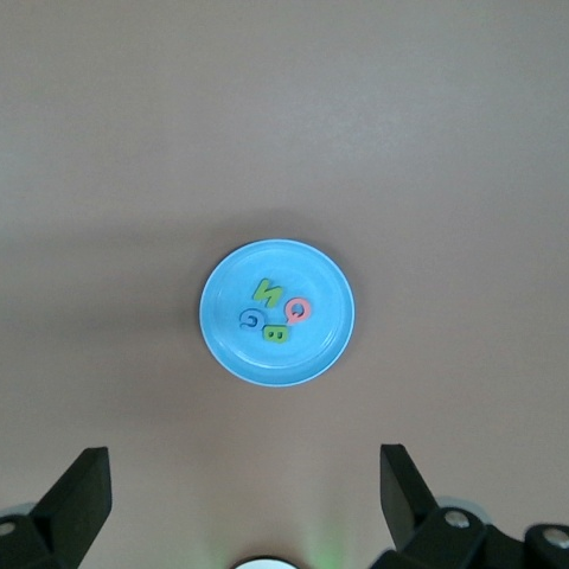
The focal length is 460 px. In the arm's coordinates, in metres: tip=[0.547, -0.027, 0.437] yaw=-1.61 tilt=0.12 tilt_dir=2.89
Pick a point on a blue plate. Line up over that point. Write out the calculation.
Blue plate: at (276, 308)
Spot straight below the gripper: (271, 253)
Gap right in the picture: about 0.005 m
Gap up in the picture: about -0.075 m
Picture right, in the arm's axes = (cos(yaw), sin(yaw)) = (cos(-1.61), sin(-1.61)) = (-0.039, -0.999)
Picture up, in the arm's axes = (-sin(yaw), cos(yaw)) = (0.999, -0.039)
Move = gap right * picture right + gap up * picture up = 0.005 * (-0.039, -0.999) + (-0.075) * (0.999, -0.039) = (-0.075, -0.002) m
Goal = tip + move = (0.547, -0.027) + (-0.075, -0.002) = (0.472, -0.029) m
Length of the move = sqrt((-0.075)^2 + (-0.002)^2) = 0.075 m
Lined up already (within 0.02 m)? 0.075 >= 0.02, so no
